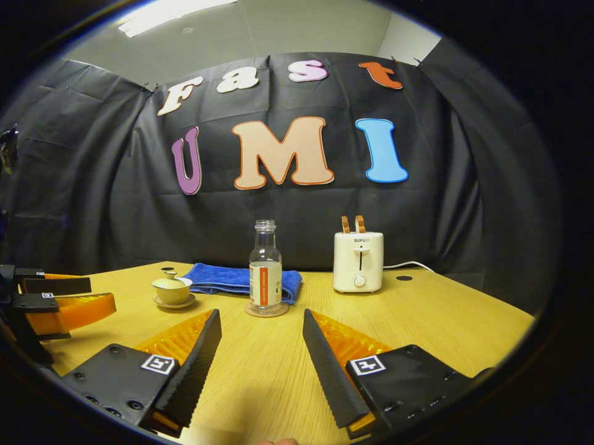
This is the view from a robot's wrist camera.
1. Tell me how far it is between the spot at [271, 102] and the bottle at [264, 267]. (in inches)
About 30.2 inches, straight-line.
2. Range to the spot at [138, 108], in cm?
Close to 73.0 centimetres.
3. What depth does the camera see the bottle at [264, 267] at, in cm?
I'd say 33.5 centimetres.
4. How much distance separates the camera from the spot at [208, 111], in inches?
Depth: 28.9 inches.
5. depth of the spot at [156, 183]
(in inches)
Depth: 29.7 inches.
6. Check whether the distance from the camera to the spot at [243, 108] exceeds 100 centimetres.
No.
